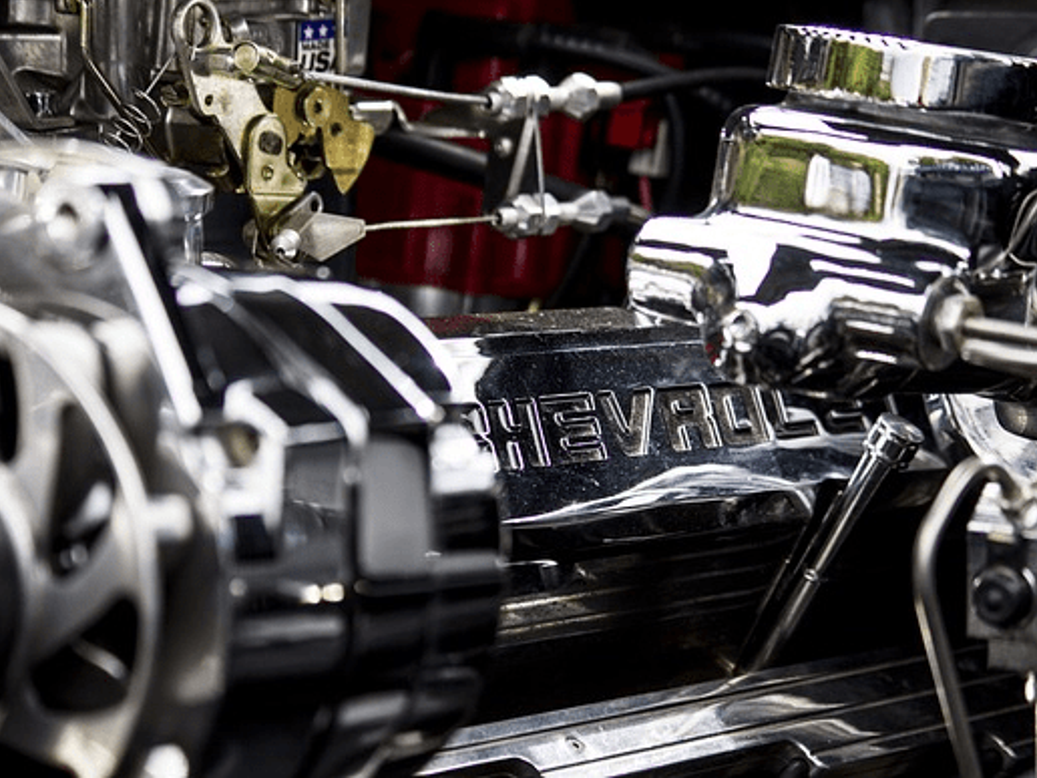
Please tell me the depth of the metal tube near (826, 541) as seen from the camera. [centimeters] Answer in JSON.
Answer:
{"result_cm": 114.7}
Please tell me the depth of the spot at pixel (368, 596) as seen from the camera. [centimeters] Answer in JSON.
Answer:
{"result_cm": 85.8}
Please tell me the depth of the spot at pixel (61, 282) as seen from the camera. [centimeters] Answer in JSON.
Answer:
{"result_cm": 85.8}
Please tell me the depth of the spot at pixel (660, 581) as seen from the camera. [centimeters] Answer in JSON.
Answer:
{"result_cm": 115.2}
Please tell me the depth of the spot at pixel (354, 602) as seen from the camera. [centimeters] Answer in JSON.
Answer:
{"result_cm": 85.6}
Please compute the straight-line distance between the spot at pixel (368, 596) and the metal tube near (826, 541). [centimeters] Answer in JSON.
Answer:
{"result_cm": 31.5}
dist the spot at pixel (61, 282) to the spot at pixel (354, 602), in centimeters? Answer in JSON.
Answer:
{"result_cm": 10.5}
